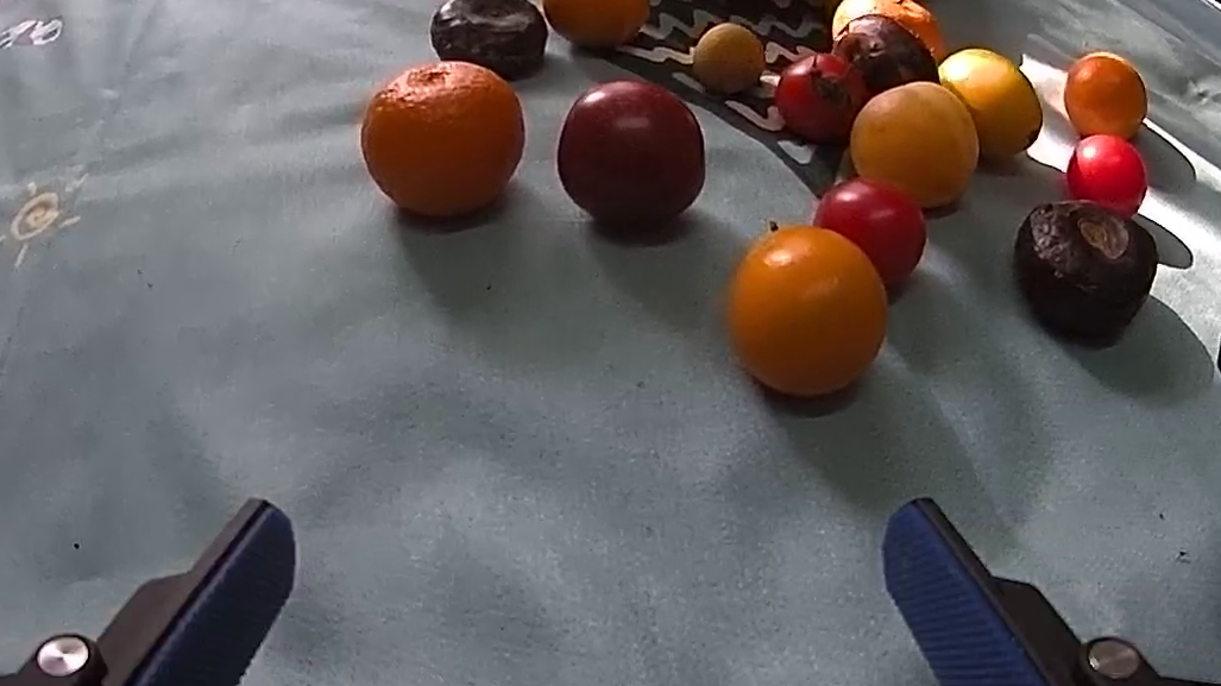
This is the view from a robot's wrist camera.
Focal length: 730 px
In the actual world, the cherry tomato @ [820, 90] is how far from the orange fruit @ [444, 133]? Report lengths in millimeters. Format: JSON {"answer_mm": 116}
Tell me the width of the orange fruit @ [444, 133] in the real world. Report lengths in millimeters. Format: JSON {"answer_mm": 44}
Which one is deeper in the image, the orange fruit @ [444, 133] or the cherry tomato @ [820, 90]? Format: JSON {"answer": "cherry tomato"}
depth of the orange-yellow fruit @ [913, 139]
Report lengths in millimeters. Format: JSON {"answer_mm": 190}
